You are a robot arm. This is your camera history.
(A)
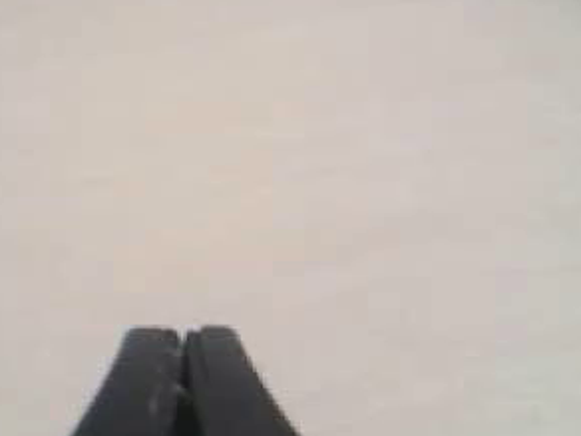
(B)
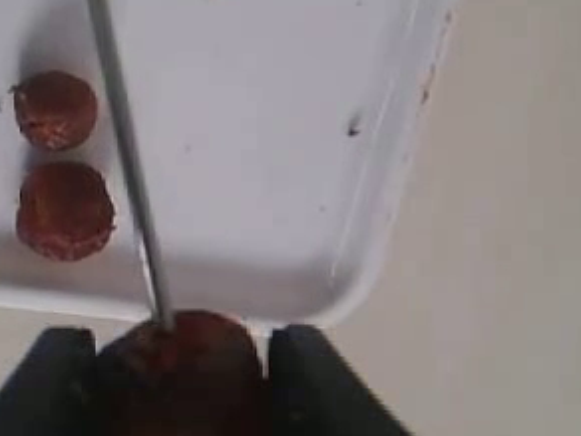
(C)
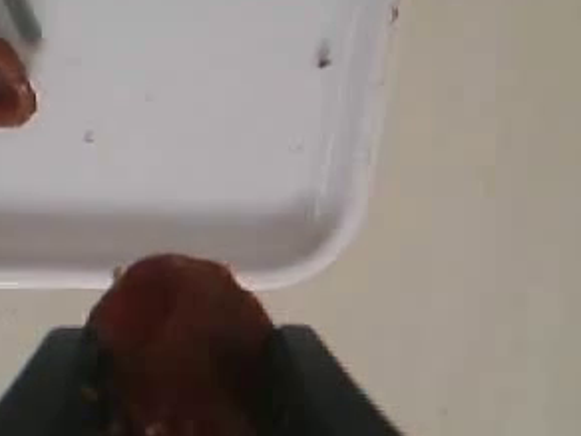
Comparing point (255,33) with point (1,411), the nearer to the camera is point (1,411).
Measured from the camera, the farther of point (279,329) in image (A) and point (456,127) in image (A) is point (456,127) in image (A).
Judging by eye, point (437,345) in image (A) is 36 cm from the camera.
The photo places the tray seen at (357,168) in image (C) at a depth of 30 cm.
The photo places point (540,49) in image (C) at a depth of 32 cm.
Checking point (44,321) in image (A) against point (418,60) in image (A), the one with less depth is point (44,321) in image (A).
